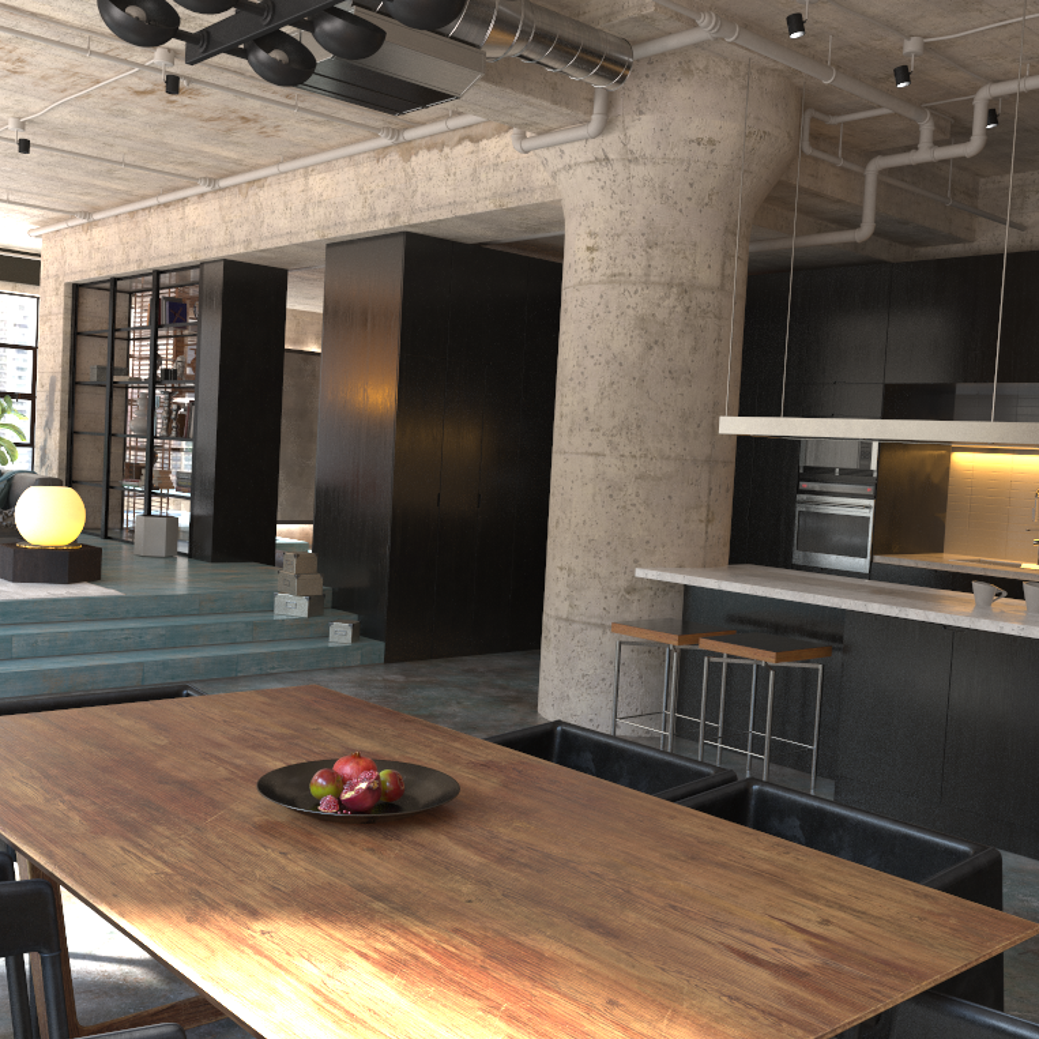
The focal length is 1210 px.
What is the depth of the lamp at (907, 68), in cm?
626.6
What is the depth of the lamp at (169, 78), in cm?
673.1
